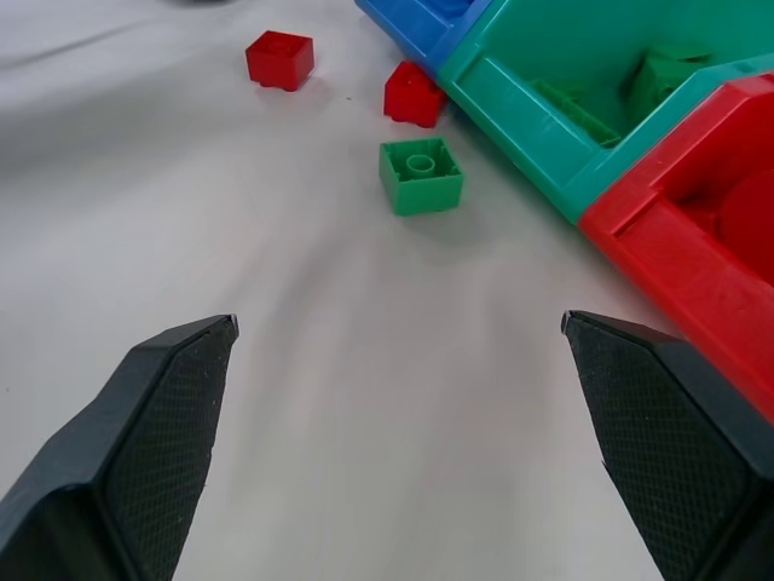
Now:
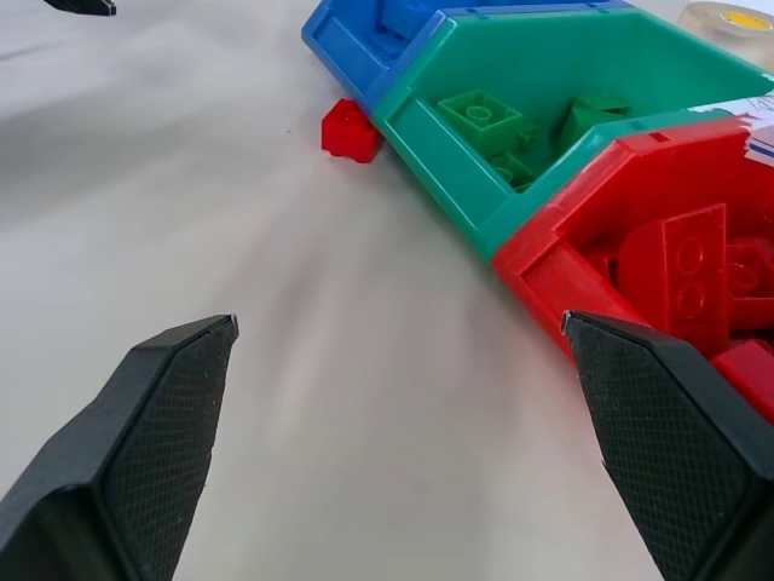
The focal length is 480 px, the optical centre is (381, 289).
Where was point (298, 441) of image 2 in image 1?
[391, 407]
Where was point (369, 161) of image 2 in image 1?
[434, 125]
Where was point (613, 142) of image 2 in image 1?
[721, 86]
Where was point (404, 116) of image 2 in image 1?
[473, 76]
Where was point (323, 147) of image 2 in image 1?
[385, 112]
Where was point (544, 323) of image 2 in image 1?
[641, 284]
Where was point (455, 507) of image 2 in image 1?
[557, 472]
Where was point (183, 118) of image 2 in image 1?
[241, 89]
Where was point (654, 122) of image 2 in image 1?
[763, 64]
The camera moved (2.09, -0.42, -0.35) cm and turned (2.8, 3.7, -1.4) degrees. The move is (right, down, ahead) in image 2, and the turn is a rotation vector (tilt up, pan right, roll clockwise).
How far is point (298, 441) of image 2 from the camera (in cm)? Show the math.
Match in image 1: (391, 407)
Lens distortion: small
With the camera's turn undone = (391, 407) rotated by (-2.8, -3.7, 1.4) degrees = (357, 432)
Disparity in x = 357 - 298 = 59 px
Pixels from centre = 357 - 381 = -24 px
Depth = (focal length * move right - pixels from centre * move ahead) / disparity = (480 * 2.09 - (-24) * (-0.35)) / 59 = (1003.2 - 8.4) / 59 = 994.8 / 59 = 16.9 cm
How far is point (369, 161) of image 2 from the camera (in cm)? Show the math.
Match in image 1: (434, 125)
Lens distortion: small
With the camera's turn undone = (434, 125) rotated by (-2.8, -3.7, 1.4) degrees = (406, 153)
Disparity in x = 406 - 369 = 37 px
Pixels from centre = 406 - 381 = 25 px
Depth = (focal length * move right - pixels from centre * move ahead) / disparity = (480 * 2.09 - 25 * (-0.35)) / 37 = (1003.2 - (-8.75)) / 37 = 1011.95 / 37 = 27.4 cm
